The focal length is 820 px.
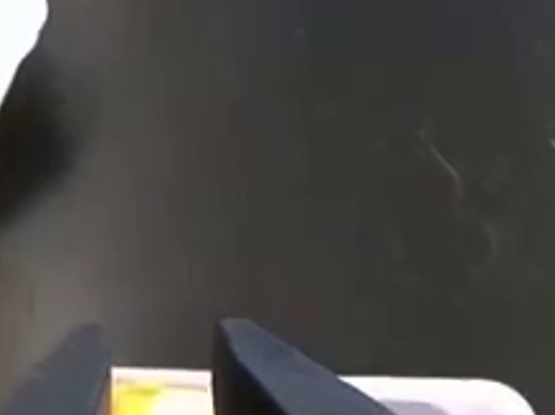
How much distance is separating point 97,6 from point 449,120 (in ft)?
0.605

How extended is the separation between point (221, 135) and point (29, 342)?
0.138 meters

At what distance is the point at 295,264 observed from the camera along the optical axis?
401 mm

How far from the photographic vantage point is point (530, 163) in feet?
1.396

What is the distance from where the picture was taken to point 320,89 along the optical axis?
0.423 m

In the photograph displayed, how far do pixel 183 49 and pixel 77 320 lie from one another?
0.482 feet

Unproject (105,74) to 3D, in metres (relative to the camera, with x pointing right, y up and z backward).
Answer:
(-0.088, 0.068, -0.413)

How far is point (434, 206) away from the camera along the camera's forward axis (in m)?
0.415

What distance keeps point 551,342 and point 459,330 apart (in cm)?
4.0

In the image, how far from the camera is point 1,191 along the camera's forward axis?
0.393m

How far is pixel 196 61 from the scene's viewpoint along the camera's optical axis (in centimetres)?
42.0

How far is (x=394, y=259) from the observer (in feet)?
1.336

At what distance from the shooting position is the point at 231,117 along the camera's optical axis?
0.415m

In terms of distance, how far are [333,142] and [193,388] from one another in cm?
15.9

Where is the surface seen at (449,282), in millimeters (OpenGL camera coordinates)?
(77, -35, -408)

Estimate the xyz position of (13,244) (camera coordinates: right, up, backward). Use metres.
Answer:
(-0.128, -0.018, -0.388)

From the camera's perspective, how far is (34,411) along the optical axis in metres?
0.074

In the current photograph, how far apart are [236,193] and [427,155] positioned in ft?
0.304
